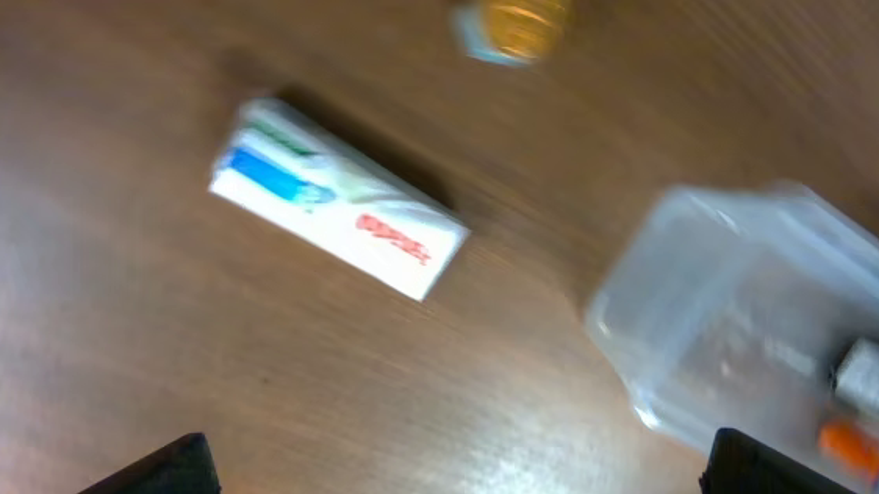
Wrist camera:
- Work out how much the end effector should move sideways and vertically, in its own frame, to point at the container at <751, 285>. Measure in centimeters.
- right: 20.3 centimeters / down: 8.9 centimeters
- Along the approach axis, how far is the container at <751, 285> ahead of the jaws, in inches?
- about 9.8 inches
